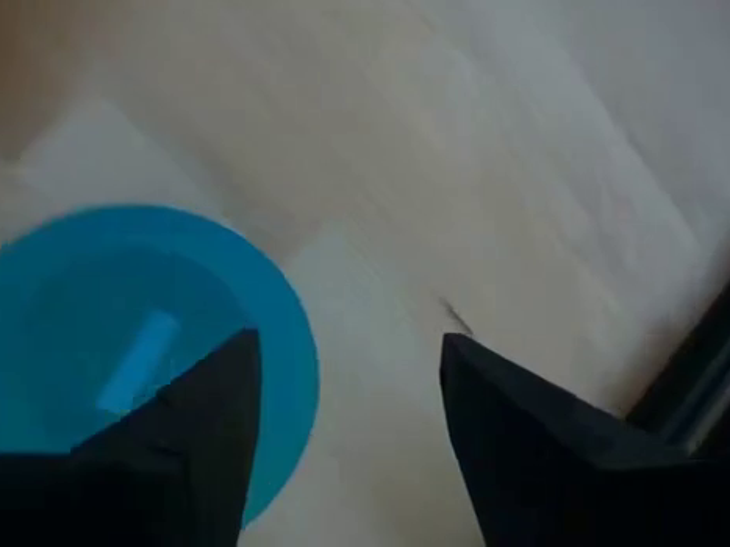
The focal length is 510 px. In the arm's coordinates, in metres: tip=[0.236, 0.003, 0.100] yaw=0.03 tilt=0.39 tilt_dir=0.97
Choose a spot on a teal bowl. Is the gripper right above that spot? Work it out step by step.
Teal bowl: at (108, 352)
Going straight down, the gripper lands at: (264, 300)
Offset right in the picture ≈ -0.062 m
Offset up in the picture ≈ -0.019 m
Picture right, in the arm's axes = (cos(yaw), sin(yaw)) = (cos(0.03), sin(0.03)) = (1.000, 0.030)
Picture up, in the arm's axes = (-sin(yaw), cos(yaw)) = (-0.030, 1.000)
Move = offset right × picture right + offset up × picture up = -0.062 × (1.000, 0.030) + (-0.019) × (-0.030, 1.000) = (-0.061, -0.021) m
New position = tip + move = (0.236, 0.003) + (-0.061, -0.021) = (0.175, -0.018) m
Distance to move = √((-0.061)² + (-0.021)²) = 0.065 m
Lined up (within 0.02 m)? 0.065 ≥ 0.02, so no
